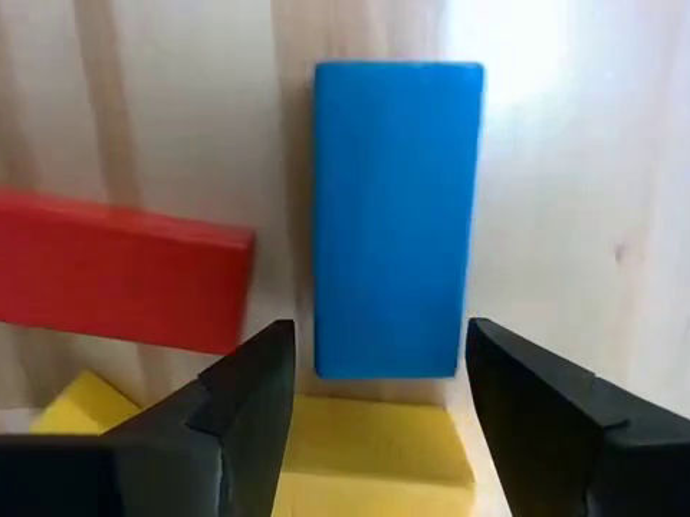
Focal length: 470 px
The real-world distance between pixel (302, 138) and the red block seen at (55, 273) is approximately 64 millimeters.
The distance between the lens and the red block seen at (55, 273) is 103 millimeters.
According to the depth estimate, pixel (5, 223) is 100 millimeters from the camera.
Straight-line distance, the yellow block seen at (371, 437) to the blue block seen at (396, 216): 60 millimeters.
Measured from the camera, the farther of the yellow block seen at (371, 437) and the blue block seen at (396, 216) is the yellow block.
